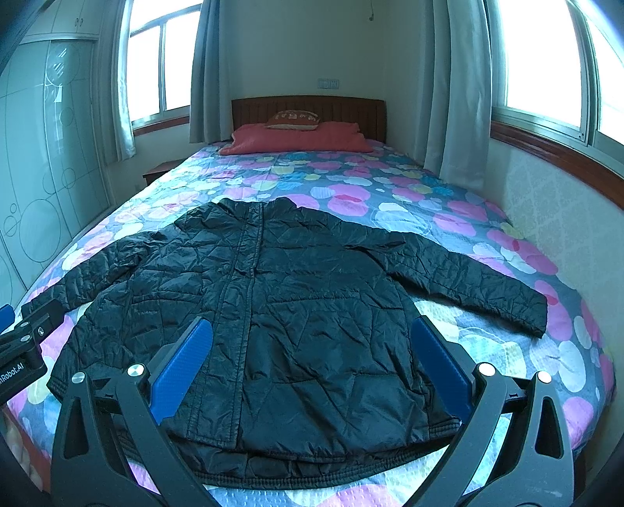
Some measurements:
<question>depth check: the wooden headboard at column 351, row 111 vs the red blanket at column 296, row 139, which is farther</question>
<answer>wooden headboard</answer>
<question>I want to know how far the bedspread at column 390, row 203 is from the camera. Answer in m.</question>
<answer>0.697</answer>
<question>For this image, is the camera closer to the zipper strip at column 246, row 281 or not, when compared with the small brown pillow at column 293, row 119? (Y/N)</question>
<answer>Y</answer>
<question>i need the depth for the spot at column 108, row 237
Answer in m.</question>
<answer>0.522</answer>
